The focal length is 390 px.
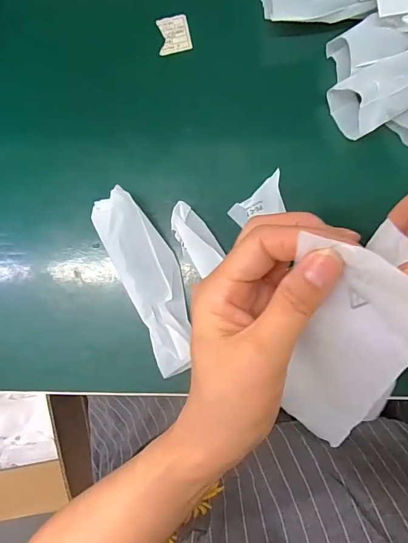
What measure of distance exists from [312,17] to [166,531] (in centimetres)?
36.6

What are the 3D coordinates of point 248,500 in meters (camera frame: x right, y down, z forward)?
(0.029, 0.149, 0.255)

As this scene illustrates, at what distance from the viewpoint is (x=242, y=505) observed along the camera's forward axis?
252mm

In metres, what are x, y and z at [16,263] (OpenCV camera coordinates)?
(-0.160, -0.007, 0.334)

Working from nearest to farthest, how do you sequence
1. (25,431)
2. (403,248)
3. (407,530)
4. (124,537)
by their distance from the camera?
(403,248), (407,530), (124,537), (25,431)

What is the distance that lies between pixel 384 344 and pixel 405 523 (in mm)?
100

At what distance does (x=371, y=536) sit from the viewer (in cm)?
19.7

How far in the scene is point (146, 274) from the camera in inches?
11.72

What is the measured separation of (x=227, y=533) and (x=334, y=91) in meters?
0.315

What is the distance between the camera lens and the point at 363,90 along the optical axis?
0.918 ft

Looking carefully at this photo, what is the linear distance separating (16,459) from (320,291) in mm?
826

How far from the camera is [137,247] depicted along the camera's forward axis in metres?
0.296

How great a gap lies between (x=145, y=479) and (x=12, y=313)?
7.81 inches

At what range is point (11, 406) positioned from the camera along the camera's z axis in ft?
2.643

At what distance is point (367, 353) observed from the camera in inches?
7.63

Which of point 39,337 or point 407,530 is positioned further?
point 39,337

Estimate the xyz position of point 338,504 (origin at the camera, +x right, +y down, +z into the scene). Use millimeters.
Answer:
(76, 132, 222)

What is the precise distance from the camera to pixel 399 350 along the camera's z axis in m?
0.178

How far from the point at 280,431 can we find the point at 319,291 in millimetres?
144

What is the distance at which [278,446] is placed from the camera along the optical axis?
0.268m

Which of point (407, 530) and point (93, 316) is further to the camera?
point (93, 316)

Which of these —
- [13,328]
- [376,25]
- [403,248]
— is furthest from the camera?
[13,328]

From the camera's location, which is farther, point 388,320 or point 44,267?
point 44,267
